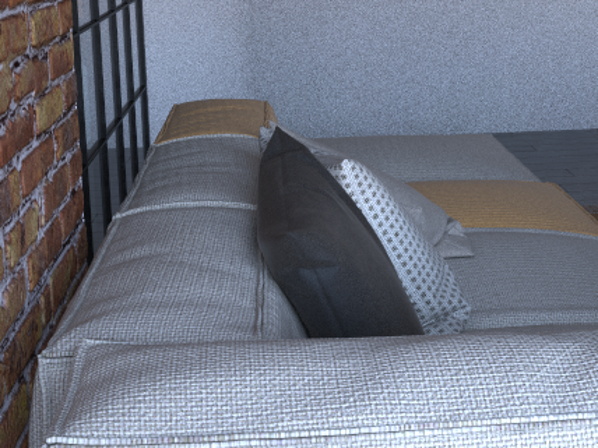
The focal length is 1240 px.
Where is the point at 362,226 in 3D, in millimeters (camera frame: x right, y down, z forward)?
(99, 4, 1929)

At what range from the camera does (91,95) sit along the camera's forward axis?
3.80m

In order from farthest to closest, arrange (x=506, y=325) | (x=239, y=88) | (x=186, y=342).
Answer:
(x=239, y=88) > (x=506, y=325) > (x=186, y=342)

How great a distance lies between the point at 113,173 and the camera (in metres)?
4.26

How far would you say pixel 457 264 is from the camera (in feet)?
8.13

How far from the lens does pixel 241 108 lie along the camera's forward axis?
321 cm

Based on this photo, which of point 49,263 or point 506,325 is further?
point 506,325

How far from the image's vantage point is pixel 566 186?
5.08 m

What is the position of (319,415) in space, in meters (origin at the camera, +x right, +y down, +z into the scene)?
(0.02, 0.18, 1.21)

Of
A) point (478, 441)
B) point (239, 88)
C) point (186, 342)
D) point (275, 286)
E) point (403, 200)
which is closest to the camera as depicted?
point (478, 441)

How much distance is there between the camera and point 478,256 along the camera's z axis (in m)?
2.53

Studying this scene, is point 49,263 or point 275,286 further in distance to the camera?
point 49,263

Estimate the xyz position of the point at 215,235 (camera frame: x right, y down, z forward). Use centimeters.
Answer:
(-12, 2, 189)

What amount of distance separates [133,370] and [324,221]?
21.6 inches

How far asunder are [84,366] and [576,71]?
533cm

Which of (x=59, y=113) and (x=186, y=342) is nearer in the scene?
(x=186, y=342)

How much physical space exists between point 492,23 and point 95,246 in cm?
312

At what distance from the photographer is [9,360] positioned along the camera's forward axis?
1.62 meters

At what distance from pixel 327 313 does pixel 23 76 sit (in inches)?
21.0

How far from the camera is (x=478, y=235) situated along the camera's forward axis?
2.73 m

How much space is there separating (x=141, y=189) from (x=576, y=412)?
128cm

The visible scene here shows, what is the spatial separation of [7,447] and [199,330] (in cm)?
30

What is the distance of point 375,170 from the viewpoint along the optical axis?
2.55 m
